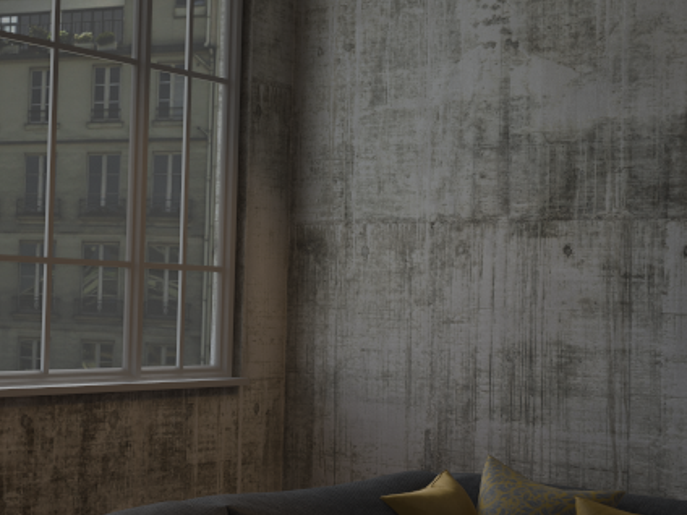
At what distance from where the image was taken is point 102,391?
687 cm

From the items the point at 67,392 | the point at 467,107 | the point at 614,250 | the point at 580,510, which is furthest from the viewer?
the point at 467,107

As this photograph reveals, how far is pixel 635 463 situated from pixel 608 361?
0.50 meters

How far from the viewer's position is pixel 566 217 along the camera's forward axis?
7354mm

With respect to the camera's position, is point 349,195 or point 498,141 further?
point 349,195

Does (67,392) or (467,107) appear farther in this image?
(467,107)

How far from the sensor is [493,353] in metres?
7.54

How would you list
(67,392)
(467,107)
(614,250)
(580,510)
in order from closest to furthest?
(580,510), (67,392), (614,250), (467,107)

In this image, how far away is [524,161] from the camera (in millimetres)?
7491

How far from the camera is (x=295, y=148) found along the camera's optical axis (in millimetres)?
8284

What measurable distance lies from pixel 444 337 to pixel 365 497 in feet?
10.7

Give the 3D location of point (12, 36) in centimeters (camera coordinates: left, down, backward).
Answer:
(154, -103, -655)

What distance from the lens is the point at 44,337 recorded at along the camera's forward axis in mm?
6743

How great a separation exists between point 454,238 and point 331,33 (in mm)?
1422

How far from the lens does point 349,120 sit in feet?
26.5

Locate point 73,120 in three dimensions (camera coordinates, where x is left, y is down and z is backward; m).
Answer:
(1.31, -0.67, -6.91)

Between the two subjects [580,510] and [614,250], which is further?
[614,250]

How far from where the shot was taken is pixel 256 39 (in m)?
8.03

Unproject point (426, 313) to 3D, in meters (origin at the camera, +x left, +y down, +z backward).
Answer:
(-0.44, 0.30, -7.77)

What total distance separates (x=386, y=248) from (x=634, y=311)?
4.69 ft

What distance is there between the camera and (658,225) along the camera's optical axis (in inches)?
279

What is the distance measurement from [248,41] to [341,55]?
533mm

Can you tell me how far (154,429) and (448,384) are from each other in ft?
5.14
